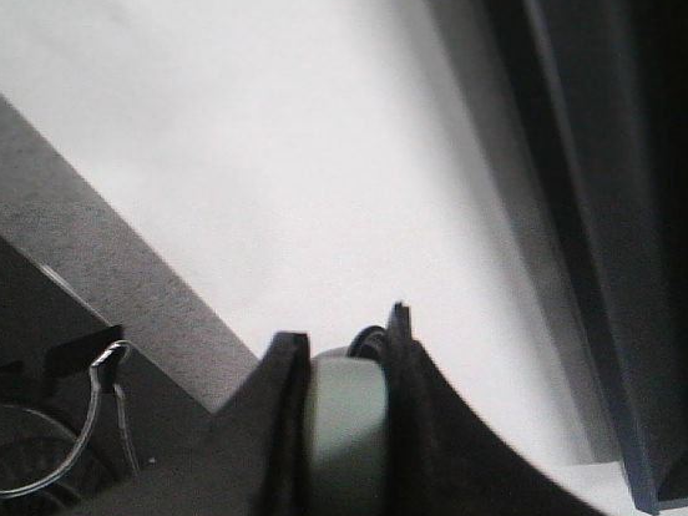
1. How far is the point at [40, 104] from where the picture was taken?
From the lens, the point at [40, 104] is about 41.2 cm away.
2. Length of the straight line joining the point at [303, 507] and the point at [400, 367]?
The point at [400, 367] lies at a distance from the point at [303, 507] of about 2.8 cm.
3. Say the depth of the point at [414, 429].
The point at [414, 429] sits 8.9 cm from the camera.
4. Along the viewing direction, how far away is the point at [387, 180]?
The range from the camera to the point at [387, 180] is 46.6 cm.
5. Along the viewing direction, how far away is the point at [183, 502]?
From the lens, the point at [183, 502] is about 6.4 cm away.
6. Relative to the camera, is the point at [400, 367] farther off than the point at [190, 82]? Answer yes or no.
no
